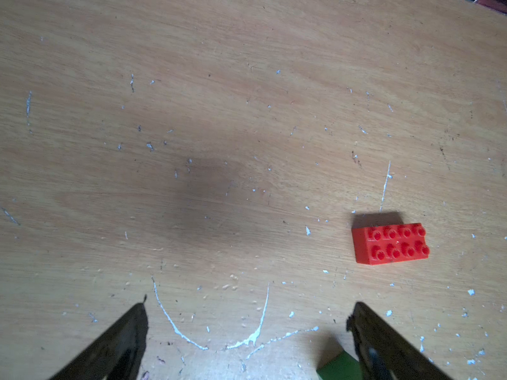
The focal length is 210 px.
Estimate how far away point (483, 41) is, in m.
0.311
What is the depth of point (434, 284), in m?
0.222
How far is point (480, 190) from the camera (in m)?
0.255
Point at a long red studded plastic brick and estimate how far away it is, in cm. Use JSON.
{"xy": [394, 243], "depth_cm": 20.1}
